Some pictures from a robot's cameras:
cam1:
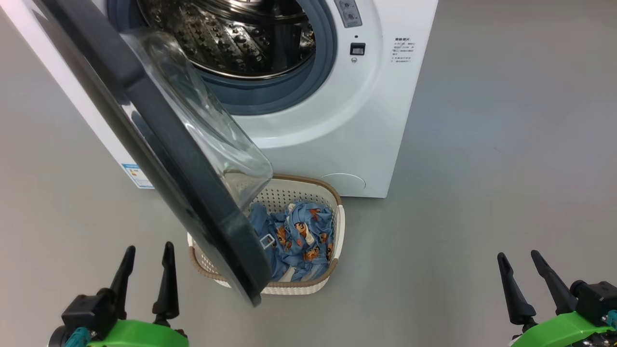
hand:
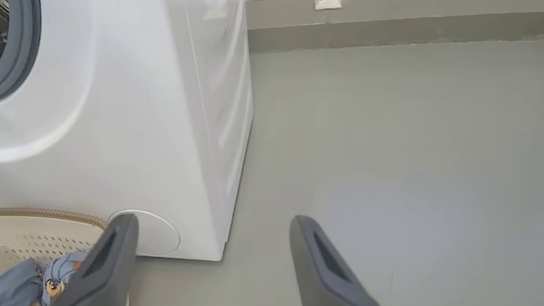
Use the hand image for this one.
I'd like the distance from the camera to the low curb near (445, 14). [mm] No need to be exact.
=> 1051 mm.
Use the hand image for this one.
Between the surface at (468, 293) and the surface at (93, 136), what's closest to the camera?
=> The surface at (93, 136).
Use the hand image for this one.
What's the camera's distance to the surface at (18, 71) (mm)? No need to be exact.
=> 376 mm.
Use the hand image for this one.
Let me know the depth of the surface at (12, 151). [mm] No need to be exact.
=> 447 mm.
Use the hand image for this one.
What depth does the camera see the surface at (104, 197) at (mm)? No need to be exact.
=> 475 mm.
